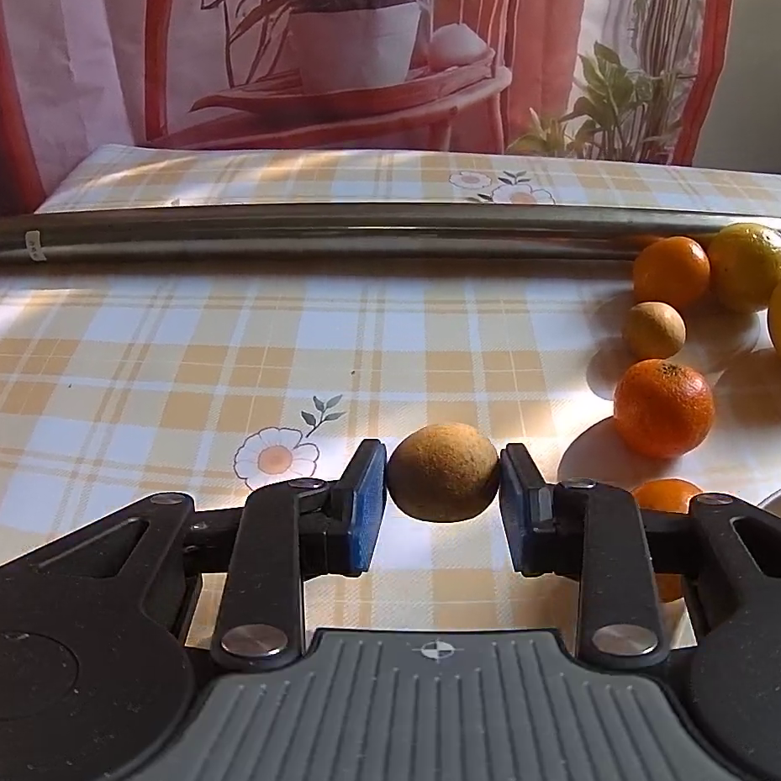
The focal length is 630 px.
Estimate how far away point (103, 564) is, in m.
0.075
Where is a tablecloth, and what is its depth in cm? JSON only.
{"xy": [115, 361], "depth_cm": 25.4}
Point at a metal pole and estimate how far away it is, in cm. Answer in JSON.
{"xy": [325, 234], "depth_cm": 30.8}
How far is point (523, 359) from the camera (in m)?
0.269
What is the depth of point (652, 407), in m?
0.215
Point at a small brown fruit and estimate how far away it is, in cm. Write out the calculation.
Pixel: (443, 472)
Endpoints: (443, 424), (443, 523)
Apparent size = 523 − 424 = 99 px
Actual size ≈ 2.3 cm
Depth = focal length × actual size / apparent size = 630 × 2.3 / 99 = 14.6 cm
